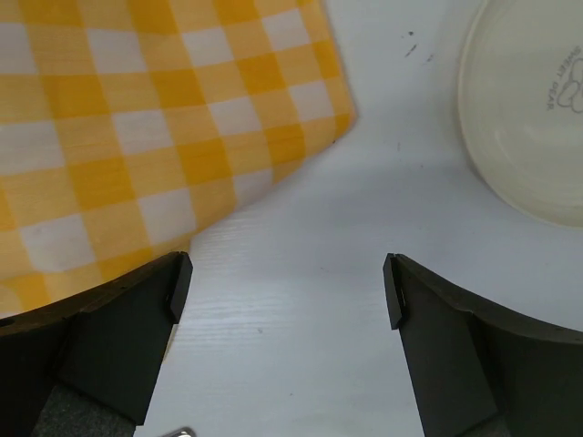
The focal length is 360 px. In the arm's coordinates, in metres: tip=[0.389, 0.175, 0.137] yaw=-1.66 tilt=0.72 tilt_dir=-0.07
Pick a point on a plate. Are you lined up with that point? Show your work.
Plate: pixel (521, 70)
Going straight down, the gripper lands at: (295, 218)
Error right in the image ≈ 0.157 m
Error up in the image ≈ 0.105 m
Image right, in the arm's axes = (cos(yaw), sin(yaw)) = (cos(-1.66), sin(-1.66)) = (-0.089, -0.996)
Image up, in the arm's axes = (-sin(yaw), cos(yaw)) = (0.996, -0.089)
Move = error right × image right + error up × image up = 0.157 × (-0.089, -0.996) + 0.105 × (0.996, -0.089) = (0.091, -0.166) m
New position = tip + move = (0.389, 0.175) + (0.091, -0.166) = (0.480, 0.009) m
Distance to move = √(0.091² + (-0.166)²) = 0.189 m
Lined up (within 0.02 m)? 0.189 ≥ 0.02, so no
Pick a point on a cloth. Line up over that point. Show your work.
Cloth: pixel (152, 114)
Going straight down, the gripper lands at: (295, 218)
Error right in the image ≈ -0.076 m
Error up in the image ≈ 0.066 m
Image right, in the arm's axes = (cos(yaw), sin(yaw)) = (cos(-1.66), sin(-1.66)) = (-0.089, -0.996)
Image up, in the arm's axes = (-sin(yaw), cos(yaw)) = (0.996, -0.089)
Move = error right × image right + error up × image up = -0.076 × (-0.089, -0.996) + 0.066 × (0.996, -0.089) = (0.073, 0.070) m
New position = tip + move = (0.389, 0.175) + (0.073, 0.070) = (0.462, 0.245) m
Distance to move = √(0.073² + 0.070²) = 0.101 m
Lined up already (within 0.02 m)? 0.101 ≥ 0.02, so no
